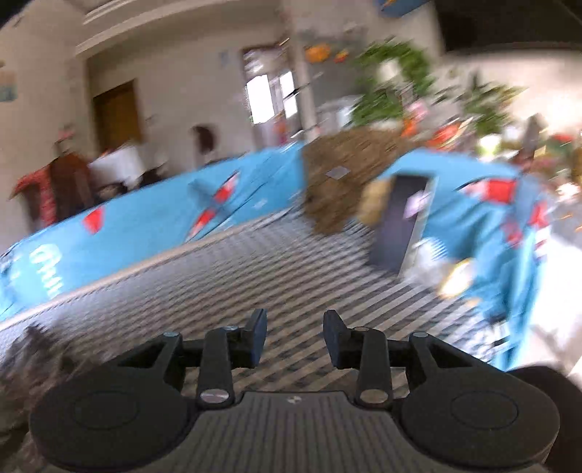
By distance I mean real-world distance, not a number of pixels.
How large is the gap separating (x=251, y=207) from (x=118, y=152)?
5.404 ft

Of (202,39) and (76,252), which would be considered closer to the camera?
(76,252)

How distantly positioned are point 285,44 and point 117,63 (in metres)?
3.03

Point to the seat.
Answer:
[291,262]

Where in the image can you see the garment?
(33, 360)

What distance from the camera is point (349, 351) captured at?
0.292ft

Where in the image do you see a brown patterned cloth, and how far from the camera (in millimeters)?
[335, 182], 463 millimeters

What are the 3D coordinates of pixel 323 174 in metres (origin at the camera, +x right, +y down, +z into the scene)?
(0.054, -0.139, 0.473)

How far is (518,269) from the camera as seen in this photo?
245 millimetres

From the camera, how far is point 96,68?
2604 millimetres

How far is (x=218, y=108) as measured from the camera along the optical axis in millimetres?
3560

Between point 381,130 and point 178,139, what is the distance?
3949 mm

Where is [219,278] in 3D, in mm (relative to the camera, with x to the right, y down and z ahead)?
(-129, 46, 463)

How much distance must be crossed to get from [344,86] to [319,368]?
2.15m

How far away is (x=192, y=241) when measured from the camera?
2.011 ft

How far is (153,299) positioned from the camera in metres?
0.44

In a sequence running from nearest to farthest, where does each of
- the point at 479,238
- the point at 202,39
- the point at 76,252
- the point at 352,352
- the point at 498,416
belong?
the point at 498,416 → the point at 352,352 → the point at 479,238 → the point at 76,252 → the point at 202,39

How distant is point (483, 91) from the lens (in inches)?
35.31

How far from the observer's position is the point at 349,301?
35.0 centimetres

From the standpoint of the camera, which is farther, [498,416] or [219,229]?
[219,229]
